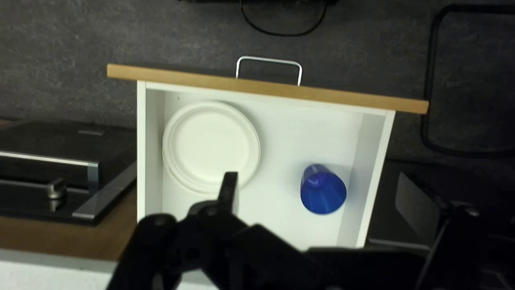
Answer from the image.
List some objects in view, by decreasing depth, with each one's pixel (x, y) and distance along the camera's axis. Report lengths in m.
white plate: [202, 141]; 0.546 m
blue plastic cup: [322, 192]; 0.495 m

